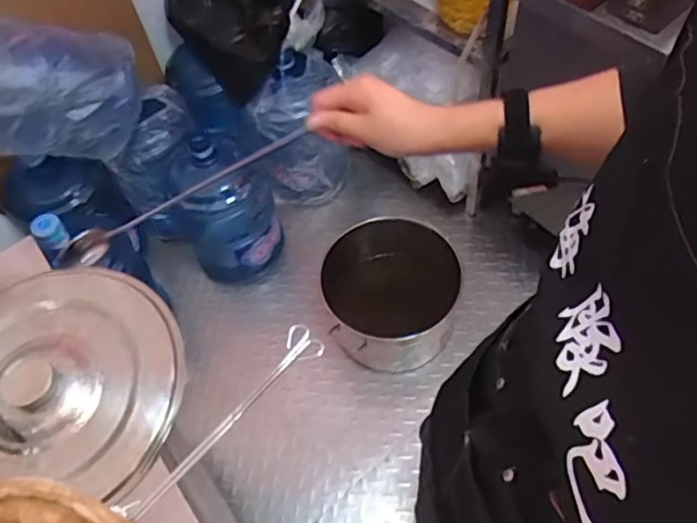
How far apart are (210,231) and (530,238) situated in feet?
2.74

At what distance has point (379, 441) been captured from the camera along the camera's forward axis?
142.2cm

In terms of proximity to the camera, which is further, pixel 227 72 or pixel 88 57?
pixel 227 72

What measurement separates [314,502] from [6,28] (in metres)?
1.19

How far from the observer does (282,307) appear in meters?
1.60

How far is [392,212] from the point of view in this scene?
69.40 inches

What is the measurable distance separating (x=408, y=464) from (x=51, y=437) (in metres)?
0.88

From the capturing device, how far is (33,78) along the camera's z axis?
1216 mm

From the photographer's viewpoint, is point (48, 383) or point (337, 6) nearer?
point (48, 383)

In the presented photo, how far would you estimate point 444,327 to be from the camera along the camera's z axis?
1.53 meters

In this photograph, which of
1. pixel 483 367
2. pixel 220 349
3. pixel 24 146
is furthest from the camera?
pixel 220 349

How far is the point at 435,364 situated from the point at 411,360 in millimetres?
60

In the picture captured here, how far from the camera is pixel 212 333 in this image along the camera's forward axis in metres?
1.63

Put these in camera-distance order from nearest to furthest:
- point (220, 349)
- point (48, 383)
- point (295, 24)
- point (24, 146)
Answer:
point (48, 383)
point (24, 146)
point (295, 24)
point (220, 349)

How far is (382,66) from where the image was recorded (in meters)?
1.59

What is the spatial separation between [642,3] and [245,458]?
1.22 m

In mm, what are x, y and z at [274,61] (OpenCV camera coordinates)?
(-182, -489, 1473)

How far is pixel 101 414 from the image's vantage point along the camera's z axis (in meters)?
0.71

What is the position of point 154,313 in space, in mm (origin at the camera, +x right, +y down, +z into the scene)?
(-245, 65, 762)

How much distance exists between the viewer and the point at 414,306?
1353mm

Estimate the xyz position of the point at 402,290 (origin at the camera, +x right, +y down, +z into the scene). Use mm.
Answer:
(126, 66, 1399)

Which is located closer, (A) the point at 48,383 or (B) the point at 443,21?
(A) the point at 48,383

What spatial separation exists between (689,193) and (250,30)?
1360mm
